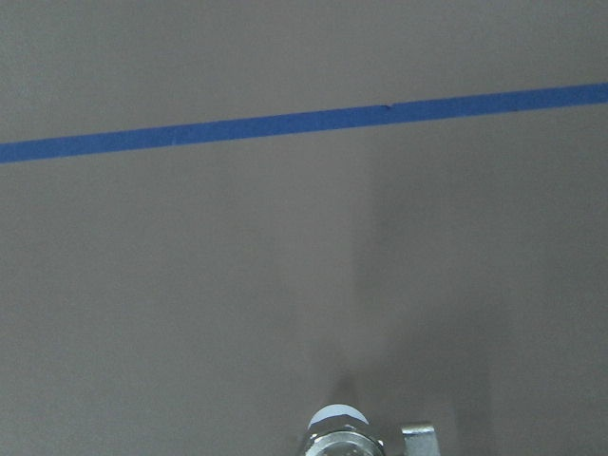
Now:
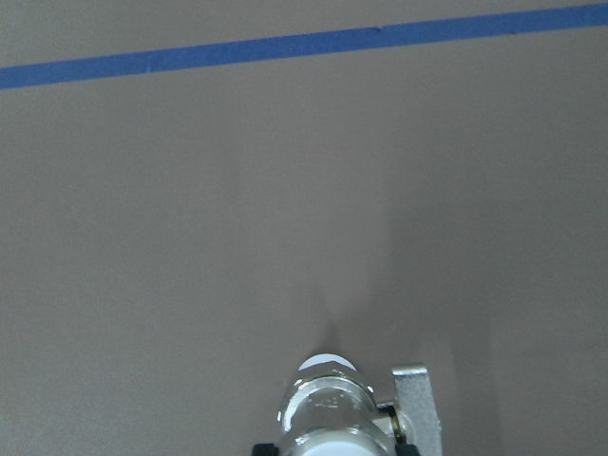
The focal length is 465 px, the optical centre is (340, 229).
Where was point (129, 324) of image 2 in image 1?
[153, 380]
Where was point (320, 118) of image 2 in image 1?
[334, 188]
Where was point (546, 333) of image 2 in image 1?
[547, 391]
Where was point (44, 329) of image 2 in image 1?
[73, 384]
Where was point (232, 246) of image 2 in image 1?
[250, 307]
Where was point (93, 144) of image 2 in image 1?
[122, 212]
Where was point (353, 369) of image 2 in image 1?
[364, 421]
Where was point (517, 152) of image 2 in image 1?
[518, 220]
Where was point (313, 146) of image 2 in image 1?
[327, 214]
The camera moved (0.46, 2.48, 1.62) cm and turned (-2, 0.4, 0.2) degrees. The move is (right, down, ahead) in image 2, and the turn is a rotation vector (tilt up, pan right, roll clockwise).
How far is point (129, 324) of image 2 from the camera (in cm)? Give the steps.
In image 1: (153, 380)
Lens distortion: small
Without the rotation = (153, 380) rotated by (2, -0.4, -0.2) degrees = (152, 363)
Disparity in y = 363 - 324 = 39 px
Pixels from centre = 363 - 229 = 134 px
Depth = (focal length * move down - pixels from centre * move ahead) / disparity = (465 * 2.48 - 134 * 1.62) / 39 = (1153.2 - 217.08) / 39 = 936.12 / 39 = 24.0 cm
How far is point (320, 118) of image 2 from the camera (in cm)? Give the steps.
In image 1: (334, 188)
Lens distortion: small
Without the rotation = (334, 188) rotated by (2, -0.4, -0.2) degrees = (331, 172)
Disparity in y = 172 - 118 = 54 px
Pixels from centre = 172 - 229 = -57 px
Depth = (focal length * move down - pixels from centre * move ahead) / disparity = (465 * 2.48 - (-57) * 1.62) / 54 = (1153.2 - (-92.34)) / 54 = 1245.54 / 54 = 23.1 cm
